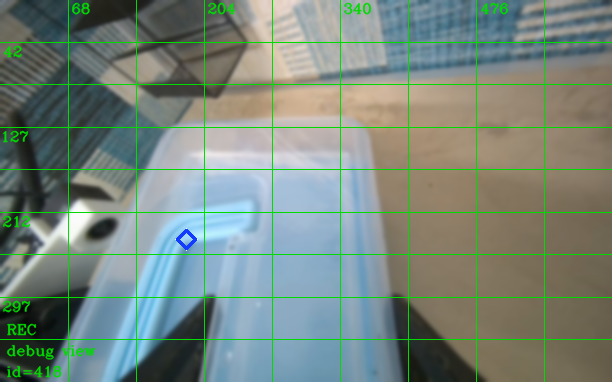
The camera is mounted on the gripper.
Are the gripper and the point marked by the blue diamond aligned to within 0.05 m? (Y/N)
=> N
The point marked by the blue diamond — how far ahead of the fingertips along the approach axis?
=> 0.047 m
